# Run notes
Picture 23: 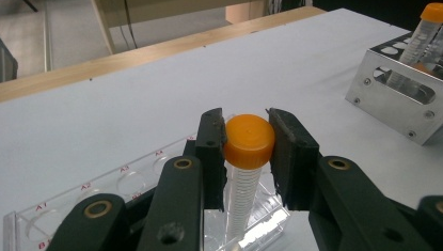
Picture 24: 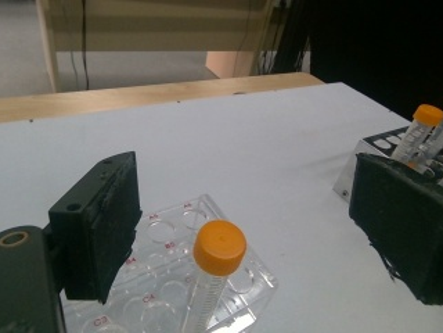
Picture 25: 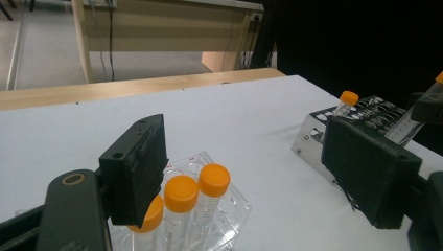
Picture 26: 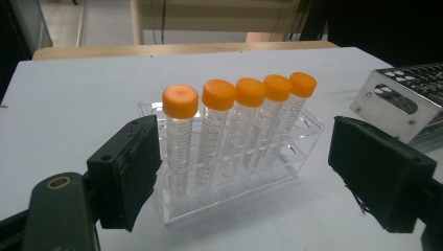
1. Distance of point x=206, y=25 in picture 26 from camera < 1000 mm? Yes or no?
No.
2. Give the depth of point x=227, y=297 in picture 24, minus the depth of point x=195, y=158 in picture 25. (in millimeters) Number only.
-70
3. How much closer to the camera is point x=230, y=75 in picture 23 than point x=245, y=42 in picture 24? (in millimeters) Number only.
1426
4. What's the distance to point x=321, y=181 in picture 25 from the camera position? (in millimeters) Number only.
344
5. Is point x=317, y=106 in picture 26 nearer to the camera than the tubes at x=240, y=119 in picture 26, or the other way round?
tubes at x=240, y=119 in picture 26
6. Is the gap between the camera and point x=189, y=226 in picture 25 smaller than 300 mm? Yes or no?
Yes.
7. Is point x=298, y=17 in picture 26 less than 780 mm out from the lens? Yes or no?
No.
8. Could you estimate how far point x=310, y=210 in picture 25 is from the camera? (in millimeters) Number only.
296
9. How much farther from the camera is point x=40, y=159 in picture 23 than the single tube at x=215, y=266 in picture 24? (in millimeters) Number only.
126
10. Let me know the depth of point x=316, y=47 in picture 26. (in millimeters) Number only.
687
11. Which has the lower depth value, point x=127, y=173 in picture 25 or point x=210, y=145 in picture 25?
point x=127, y=173 in picture 25
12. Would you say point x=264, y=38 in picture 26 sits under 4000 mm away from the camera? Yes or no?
Yes.
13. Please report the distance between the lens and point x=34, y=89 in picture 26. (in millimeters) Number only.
305
